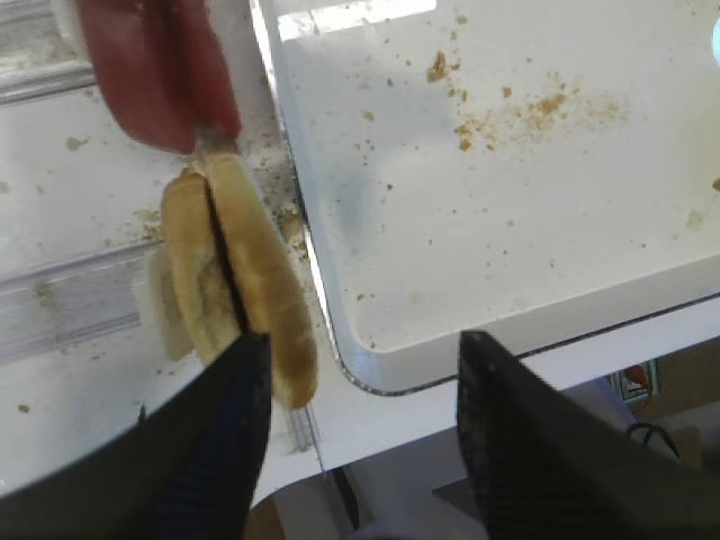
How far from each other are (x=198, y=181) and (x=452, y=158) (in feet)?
0.415

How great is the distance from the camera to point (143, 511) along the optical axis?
5.7 cm

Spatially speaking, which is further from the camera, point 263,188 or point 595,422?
point 263,188

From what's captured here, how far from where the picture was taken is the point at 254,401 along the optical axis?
105mm

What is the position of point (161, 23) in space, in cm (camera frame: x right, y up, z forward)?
(-6.1, 6.7, 17.0)

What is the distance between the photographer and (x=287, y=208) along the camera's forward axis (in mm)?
248

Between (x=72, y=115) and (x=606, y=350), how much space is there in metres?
0.280

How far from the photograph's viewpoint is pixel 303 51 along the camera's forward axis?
23.5 cm

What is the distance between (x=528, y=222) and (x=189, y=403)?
217 mm

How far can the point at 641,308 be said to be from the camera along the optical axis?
0.270 meters

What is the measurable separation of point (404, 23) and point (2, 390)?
234mm

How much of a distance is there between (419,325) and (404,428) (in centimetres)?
5.5

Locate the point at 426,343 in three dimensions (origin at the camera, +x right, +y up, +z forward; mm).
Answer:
(32, -49, 270)

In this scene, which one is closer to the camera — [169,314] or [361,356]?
[169,314]

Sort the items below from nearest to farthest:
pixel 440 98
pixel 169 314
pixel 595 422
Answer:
1. pixel 595 422
2. pixel 169 314
3. pixel 440 98

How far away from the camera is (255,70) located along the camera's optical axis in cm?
23.4

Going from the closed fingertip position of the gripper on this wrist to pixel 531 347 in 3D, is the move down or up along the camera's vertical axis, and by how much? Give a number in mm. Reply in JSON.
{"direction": "down", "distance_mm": 20}

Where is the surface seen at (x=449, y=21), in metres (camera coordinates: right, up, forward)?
(0.039, 0.098, 0.246)

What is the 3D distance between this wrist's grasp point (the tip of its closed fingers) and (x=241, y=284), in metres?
0.050

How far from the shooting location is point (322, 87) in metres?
0.239

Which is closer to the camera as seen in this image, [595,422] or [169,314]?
[595,422]

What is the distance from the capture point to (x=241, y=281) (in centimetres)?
15.3

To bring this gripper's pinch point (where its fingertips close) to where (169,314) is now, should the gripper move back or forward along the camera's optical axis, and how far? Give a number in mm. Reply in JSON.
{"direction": "forward", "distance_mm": 64}

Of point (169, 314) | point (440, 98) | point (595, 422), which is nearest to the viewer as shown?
point (595, 422)

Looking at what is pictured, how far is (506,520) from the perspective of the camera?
90mm

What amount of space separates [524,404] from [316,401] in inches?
7.72

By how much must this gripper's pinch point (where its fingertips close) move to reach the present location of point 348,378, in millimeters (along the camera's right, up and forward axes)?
(-7, -31, 122)
